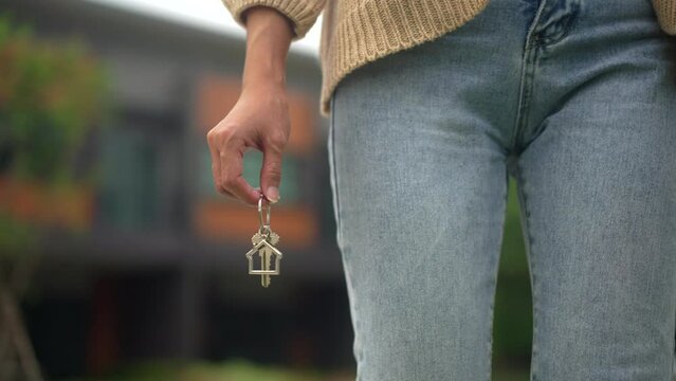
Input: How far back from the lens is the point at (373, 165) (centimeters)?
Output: 84.7 centimeters.
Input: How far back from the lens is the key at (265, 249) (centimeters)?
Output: 86.2 centimeters.
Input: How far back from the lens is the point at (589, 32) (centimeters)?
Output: 85.0 centimeters.
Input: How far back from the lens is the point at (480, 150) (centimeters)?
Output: 85.0 centimeters.
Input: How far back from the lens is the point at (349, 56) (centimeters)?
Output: 86.9 centimeters.
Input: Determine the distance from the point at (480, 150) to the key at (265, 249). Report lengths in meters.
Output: Somewhere around 0.142 meters.
